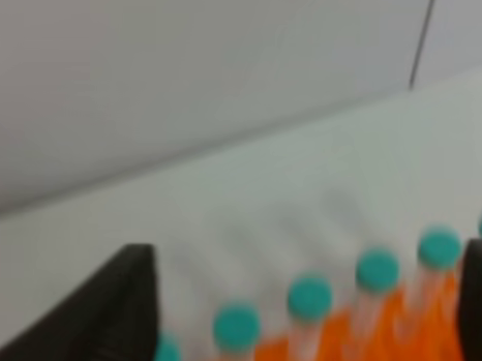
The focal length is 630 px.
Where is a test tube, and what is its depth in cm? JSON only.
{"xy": [237, 326], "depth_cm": 28.2}
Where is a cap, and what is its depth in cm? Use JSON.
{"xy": [310, 294], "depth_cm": 28.3}
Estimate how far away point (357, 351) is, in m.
0.360
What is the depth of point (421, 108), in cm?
54.1
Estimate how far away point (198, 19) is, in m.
0.407
